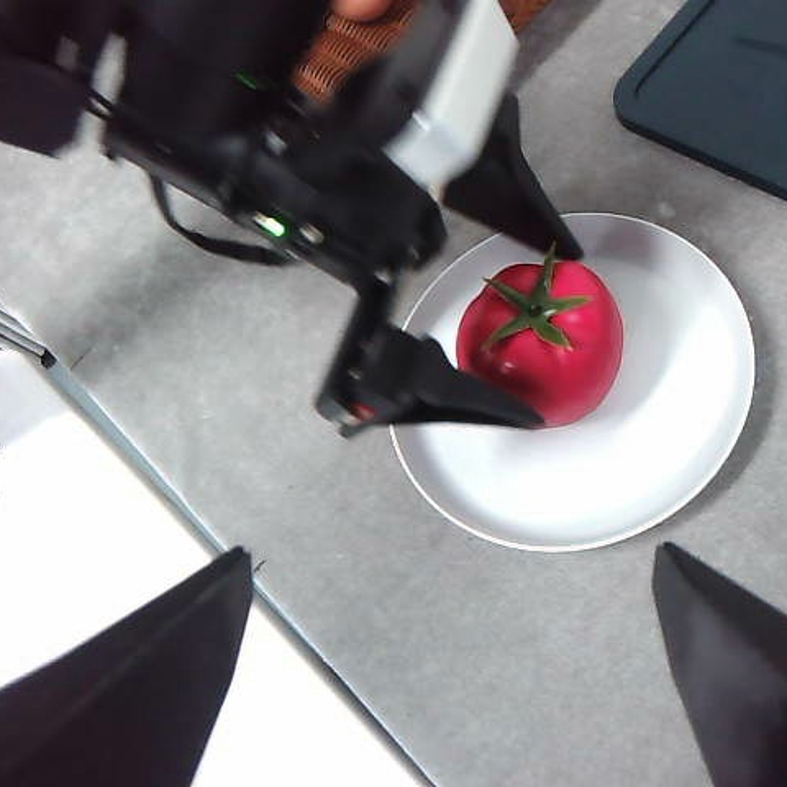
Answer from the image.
(1) Does the direction the gripper faces take it within 5 centimetres of the plate near (668, 445)?
a: No b: Yes
Solution: a
(2) Tell me whether the tomato near (540, 346) is left or right of the end effector.
a: right b: left
Solution: a
(3) Is the gripper going to be short of the tomato near (540, 346) even after moving 30 centimetres in the direction it points?
a: Yes b: No
Solution: b
(4) In the direction the gripper is pointing, how far off is the plate near (668, 445)?
a: 6.5 centimetres b: 21.4 centimetres c: 11.8 centimetres
Solution: b
